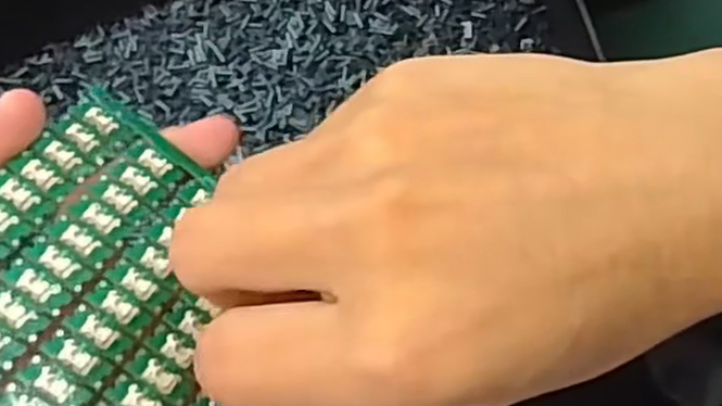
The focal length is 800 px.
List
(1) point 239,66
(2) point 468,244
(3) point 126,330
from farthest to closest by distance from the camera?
1. (1) point 239,66
2. (3) point 126,330
3. (2) point 468,244

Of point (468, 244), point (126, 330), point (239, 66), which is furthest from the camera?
point (239, 66)

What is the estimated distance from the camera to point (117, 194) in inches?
8.49

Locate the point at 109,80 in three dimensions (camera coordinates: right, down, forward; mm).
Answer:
(-93, -47, 307)

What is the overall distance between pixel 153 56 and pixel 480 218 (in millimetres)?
197

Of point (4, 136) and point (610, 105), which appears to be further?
point (4, 136)

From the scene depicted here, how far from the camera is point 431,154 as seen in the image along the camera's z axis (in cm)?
14.9

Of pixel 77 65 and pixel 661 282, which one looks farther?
pixel 77 65

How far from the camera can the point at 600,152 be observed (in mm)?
150

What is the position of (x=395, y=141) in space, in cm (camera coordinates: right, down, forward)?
(0.7, -1.2, 15.2)

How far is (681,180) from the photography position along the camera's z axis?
15.1 centimetres

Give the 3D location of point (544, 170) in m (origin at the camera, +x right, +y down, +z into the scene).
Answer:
(0.035, -0.006, 0.147)

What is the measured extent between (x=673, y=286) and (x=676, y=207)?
15 millimetres

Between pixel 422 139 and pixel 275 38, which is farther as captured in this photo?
pixel 275 38

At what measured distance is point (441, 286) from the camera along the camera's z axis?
138mm

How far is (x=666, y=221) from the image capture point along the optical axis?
14.9 cm

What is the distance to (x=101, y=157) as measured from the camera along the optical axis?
22.1cm

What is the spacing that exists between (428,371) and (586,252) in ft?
0.118

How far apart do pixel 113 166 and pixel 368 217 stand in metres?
0.106

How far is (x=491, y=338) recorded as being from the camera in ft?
0.458

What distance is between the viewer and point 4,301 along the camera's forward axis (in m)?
0.194

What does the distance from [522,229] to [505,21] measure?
16.8 centimetres
